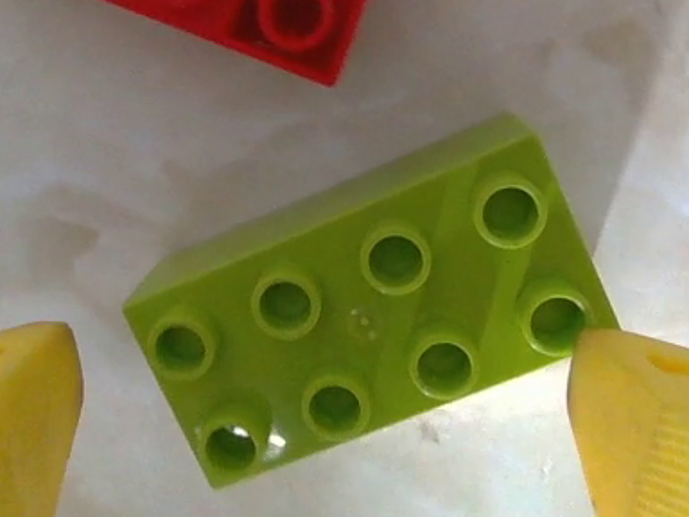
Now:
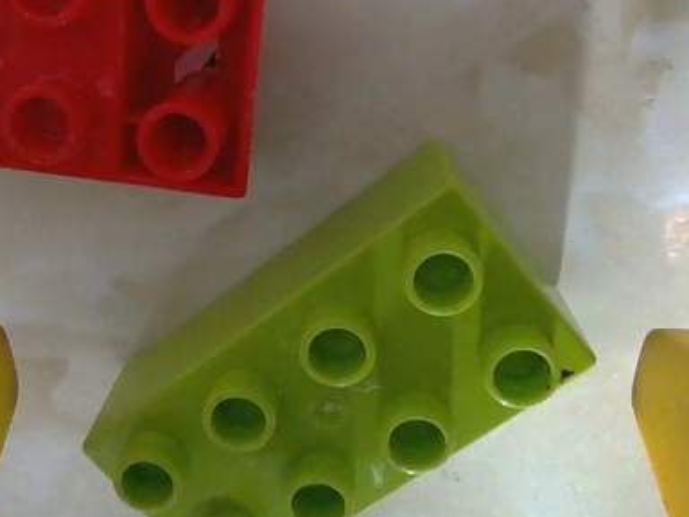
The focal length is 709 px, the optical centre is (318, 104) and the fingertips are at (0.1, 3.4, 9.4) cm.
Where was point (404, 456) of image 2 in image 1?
[429, 380]
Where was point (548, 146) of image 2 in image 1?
[598, 131]
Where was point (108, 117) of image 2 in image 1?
out of view
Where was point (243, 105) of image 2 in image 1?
[357, 0]
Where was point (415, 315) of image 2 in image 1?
[474, 241]
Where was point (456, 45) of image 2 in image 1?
[538, 19]
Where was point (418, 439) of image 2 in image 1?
[445, 366]
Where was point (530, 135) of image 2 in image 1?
[585, 117]
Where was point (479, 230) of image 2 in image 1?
[549, 180]
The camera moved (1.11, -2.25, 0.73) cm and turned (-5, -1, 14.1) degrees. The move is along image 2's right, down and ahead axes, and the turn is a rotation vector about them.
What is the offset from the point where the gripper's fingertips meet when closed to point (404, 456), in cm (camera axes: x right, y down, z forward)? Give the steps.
In image 1: (429, 380)
Lens distortion: small
With the camera's turn undone = (429, 380) rotated by (5, 1, -14.1) degrees = (493, 277)
Shift in y = 277 − 456 = -179 px
Pixels from centre = 277 − 104 = 173 px
Depth = (focal length × move down − pixels from centre × move ahead) / shift = (709 × (-2.25) − 173 × 0.73) / (-179) = (-1595.25 − 126.29) / (-179) = -1721.54 / (-179) = 9.6 cm
Right of the camera = (x − centre x) × depth / focal length = (404 − 318) × 9.6 / 709 = 1.2 cm
Down from the camera = (y − centre y) × depth / focal length = (456 − 104) × 9.6 / 709 = 4.8 cm
Offset = (right, down, depth) − fingertips = (1.2, 4.8, 9.6) − (0.1, 3.4, 9.4) = (1.1, 1.4, 0.2) cm
Is that point where the fingertips would close? maybe
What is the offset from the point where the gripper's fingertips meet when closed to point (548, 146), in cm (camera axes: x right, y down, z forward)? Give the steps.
In image 1: (598, 131)
Lens distortion: small
With the camera's turn undone = (598, 131) rotated by (5, 1, -14.1) degrees = (604, -2)
Shift in y = -2 − 146 = -148 px
Pixels from centre = -2 − 104 = -106 px
Depth = (focal length × move down − pixels from centre × move ahead) / shift = (709 × (-2.25) − (-106) × 0.73) / (-148) = (-1595.25 − (-77.38)) / (-148) = -1517.87 / (-148) = 10.3 cm
Right of the camera = (x − centre x) × depth / focal length = (548 − 318) × 10.3 / 709 = 3.3 cm
Down from the camera = (y − centre y) × depth / focal length = (146 − 104) × 10.3 / 709 = 0.6 cm
Offset = (right, down, depth) − fingertips = (3.3, 0.6, 10.3) − (0.1, 3.4, 9.4) = (3.2, -2.8, 0.9) cm
Is that point where the fingertips would close? no
